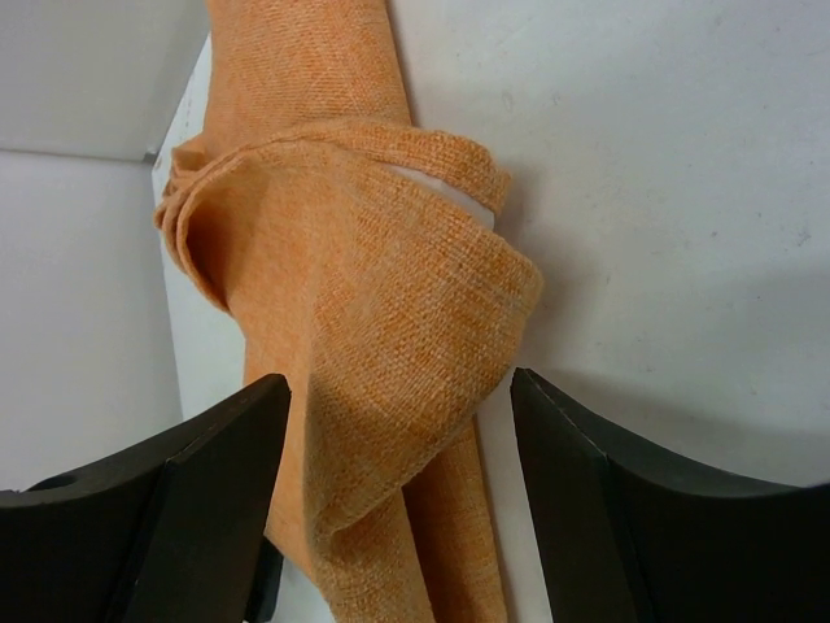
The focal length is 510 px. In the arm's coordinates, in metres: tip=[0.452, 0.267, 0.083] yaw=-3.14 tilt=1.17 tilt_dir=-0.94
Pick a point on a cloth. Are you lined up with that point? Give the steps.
Cloth: pixel (367, 291)
Going straight down, the gripper lands at: (399, 381)
Error right in the picture ≈ -0.006 m
Error up in the picture ≈ 0.026 m
Picture right, in the arm's axes = (cos(yaw), sin(yaw)) = (cos(-3.14), sin(-3.14)) = (-1.000, -0.002)
Picture up, in the arm's axes = (-sin(yaw), cos(yaw)) = (0.002, -1.000)
Move = error right × picture right + error up × picture up = -0.006 × (-1.000, -0.002) + 0.026 × (0.002, -1.000) = (0.006, -0.026) m
New position = tip + move = (0.452, 0.267) + (0.006, -0.026) = (0.458, 0.241) m
Distance to move = √(0.006² + (-0.026)²) = 0.027 m
Lined up (within 0.02 m)? 0.027 ≥ 0.02, so no
